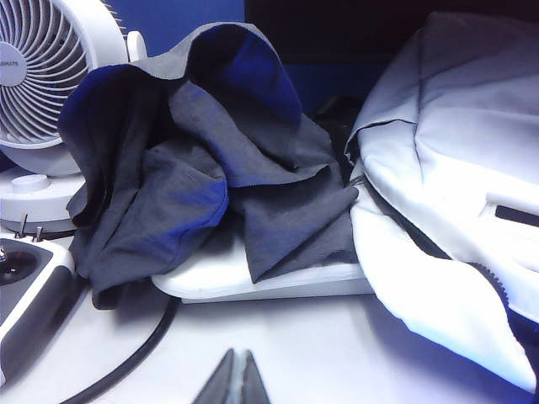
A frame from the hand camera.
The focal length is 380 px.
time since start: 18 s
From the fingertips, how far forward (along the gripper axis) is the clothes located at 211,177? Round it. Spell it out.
Twenty-one centimetres
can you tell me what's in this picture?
a dark cloth is draped over a white object on a white surface, with a white fan to the left and a pale grey fabric item with a zipper to the right.
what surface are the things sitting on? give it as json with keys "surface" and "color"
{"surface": "table", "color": "white"}
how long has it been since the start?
it's been 18 seconds since the start.
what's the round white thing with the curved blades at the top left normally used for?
blowing air to cool people
